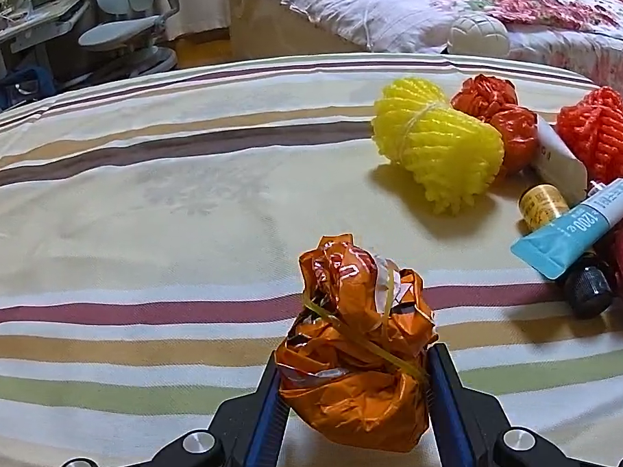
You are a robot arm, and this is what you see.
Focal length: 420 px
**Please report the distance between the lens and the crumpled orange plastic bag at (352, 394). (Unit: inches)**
Measured from the camera, the crumpled orange plastic bag at (352, 394) is 4.0 inches away.

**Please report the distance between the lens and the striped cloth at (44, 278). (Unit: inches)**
Measured from the camera, the striped cloth at (44, 278) is 6.9 inches away.

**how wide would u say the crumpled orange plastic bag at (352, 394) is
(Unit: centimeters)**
In reality, the crumpled orange plastic bag at (352, 394) is 3.8 centimeters wide.

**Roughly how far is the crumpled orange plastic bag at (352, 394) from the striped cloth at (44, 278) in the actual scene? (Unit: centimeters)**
The distance separating the crumpled orange plastic bag at (352, 394) and the striped cloth at (44, 278) is roughly 18.1 centimeters.

